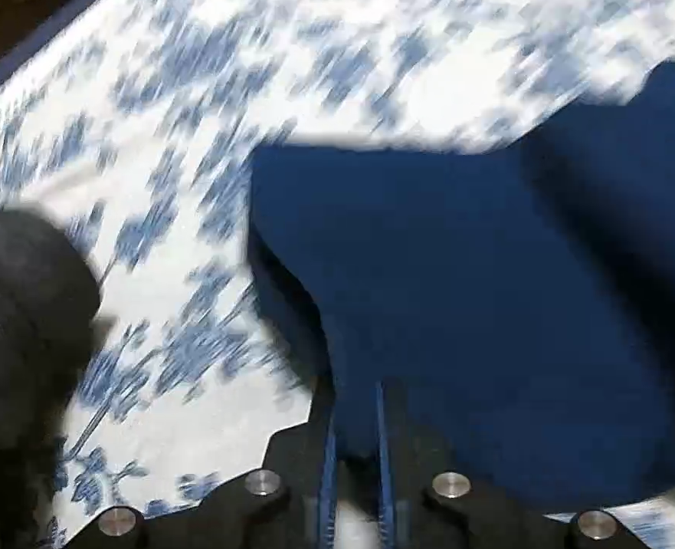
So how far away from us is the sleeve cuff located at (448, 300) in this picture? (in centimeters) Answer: It's 14.0 centimeters away.
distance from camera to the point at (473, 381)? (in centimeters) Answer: The point at (473, 381) sits about 12.8 centimeters away.
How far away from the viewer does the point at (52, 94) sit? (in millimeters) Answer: It's 244 millimeters away.
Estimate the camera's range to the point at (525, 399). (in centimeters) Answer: Depth: 12.5 centimeters.
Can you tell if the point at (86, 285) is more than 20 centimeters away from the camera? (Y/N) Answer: N.
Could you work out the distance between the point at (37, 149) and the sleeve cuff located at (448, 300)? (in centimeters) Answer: Approximately 22.1 centimeters.
